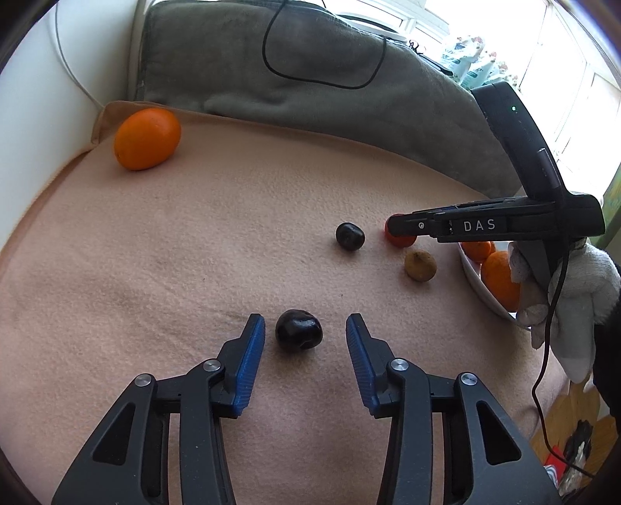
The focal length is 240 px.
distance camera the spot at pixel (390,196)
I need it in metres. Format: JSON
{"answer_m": 0.281}
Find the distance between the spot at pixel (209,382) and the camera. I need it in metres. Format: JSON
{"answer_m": 0.069}
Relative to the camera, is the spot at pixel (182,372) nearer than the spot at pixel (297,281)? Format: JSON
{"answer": true}
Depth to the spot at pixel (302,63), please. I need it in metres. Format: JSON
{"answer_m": 0.232}
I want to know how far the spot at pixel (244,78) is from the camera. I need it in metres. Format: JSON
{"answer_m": 0.247}
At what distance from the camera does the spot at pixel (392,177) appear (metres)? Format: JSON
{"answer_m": 0.319}
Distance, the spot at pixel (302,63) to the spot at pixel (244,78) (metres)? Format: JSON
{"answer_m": 0.081}
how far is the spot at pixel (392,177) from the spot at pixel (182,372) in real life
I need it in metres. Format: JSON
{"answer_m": 0.338}
